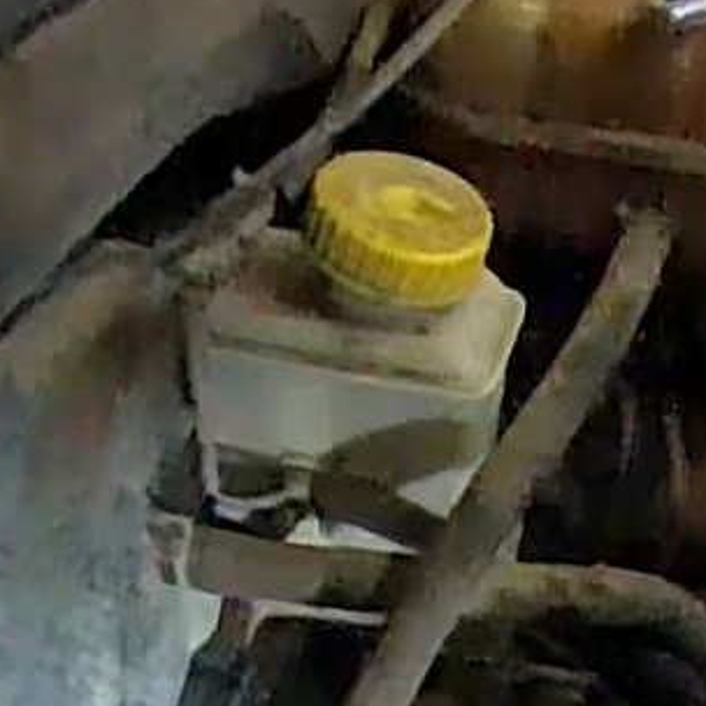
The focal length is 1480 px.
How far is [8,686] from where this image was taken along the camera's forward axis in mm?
433

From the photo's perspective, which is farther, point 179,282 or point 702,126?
point 702,126

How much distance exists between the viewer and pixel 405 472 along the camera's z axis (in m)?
0.430

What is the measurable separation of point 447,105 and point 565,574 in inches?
6.13

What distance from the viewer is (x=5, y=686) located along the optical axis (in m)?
0.433

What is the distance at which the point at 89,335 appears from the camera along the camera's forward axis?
0.424m

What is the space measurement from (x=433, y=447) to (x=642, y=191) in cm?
12.2

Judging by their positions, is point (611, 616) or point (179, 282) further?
point (611, 616)

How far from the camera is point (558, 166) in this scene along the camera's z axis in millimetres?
489

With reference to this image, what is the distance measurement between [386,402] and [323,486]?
40 mm

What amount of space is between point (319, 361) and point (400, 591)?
0.245ft

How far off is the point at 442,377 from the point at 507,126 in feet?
0.372

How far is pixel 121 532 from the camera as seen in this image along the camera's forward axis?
1.422ft

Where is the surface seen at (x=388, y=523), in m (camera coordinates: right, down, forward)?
(0.011, 0.051, 0.443)

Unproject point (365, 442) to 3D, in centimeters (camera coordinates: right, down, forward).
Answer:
(0.4, 2.6, 42.9)

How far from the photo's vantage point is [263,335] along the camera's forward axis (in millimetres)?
419

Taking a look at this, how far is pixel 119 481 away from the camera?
43.4 centimetres

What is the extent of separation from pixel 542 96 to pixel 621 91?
2.5cm

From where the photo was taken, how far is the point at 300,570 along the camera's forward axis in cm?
43.5

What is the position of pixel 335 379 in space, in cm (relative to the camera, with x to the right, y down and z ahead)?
(-0.5, 0.8, 41.9)

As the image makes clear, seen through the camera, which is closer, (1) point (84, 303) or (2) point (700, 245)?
(1) point (84, 303)
